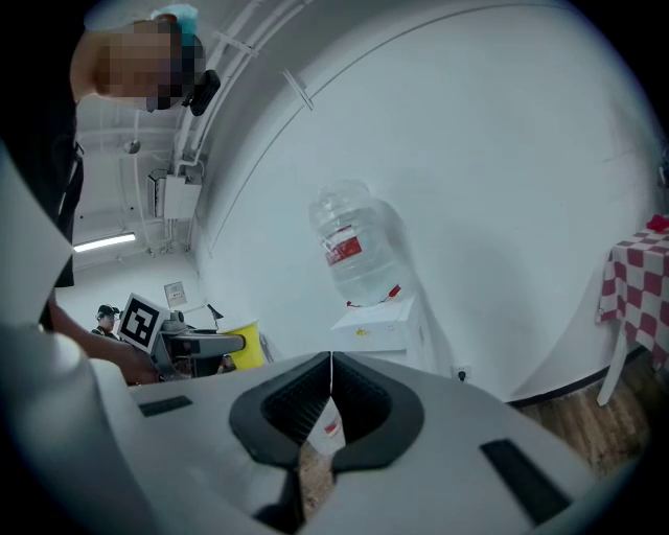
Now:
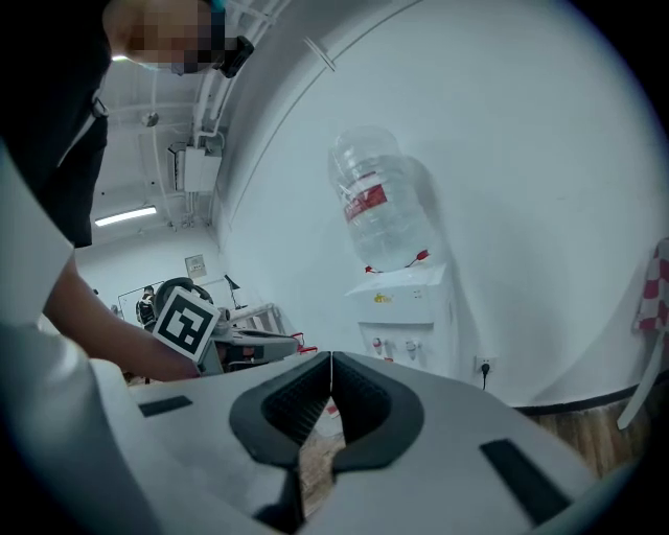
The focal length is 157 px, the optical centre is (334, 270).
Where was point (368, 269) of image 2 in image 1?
[348, 303]
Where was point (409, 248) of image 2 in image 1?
[382, 286]
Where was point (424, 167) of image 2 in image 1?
[394, 211]
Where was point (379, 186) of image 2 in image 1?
[355, 238]
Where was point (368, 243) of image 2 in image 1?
[347, 286]
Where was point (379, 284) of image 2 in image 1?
[359, 319]
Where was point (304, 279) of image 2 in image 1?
[289, 308]
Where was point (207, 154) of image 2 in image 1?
[187, 182]
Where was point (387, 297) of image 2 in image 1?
[366, 330]
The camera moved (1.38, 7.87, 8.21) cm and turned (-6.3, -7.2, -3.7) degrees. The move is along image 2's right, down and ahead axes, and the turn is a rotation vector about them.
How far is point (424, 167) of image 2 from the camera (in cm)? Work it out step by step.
In image 1: (394, 211)
Lens distortion: too large to triangulate
Estimated depth: about 46.8 cm
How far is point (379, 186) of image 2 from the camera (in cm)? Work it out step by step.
In image 1: (355, 238)
Lens distortion: too large to triangulate
Estimated depth: about 39.5 cm
